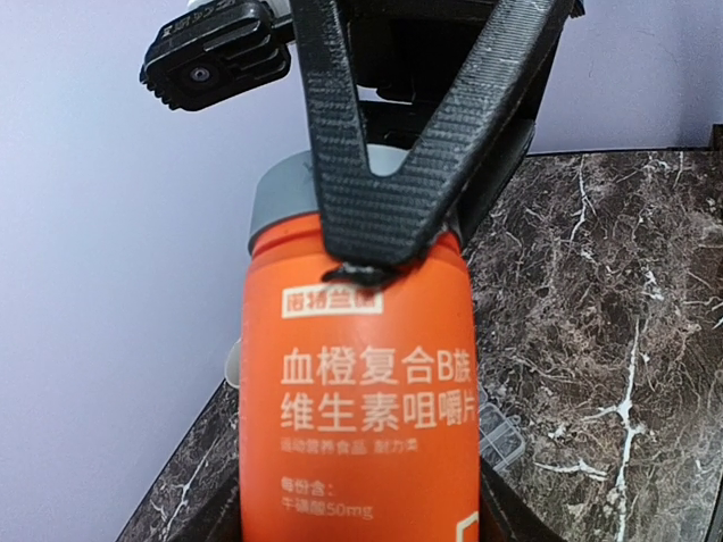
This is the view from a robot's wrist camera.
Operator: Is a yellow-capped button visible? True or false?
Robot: False.
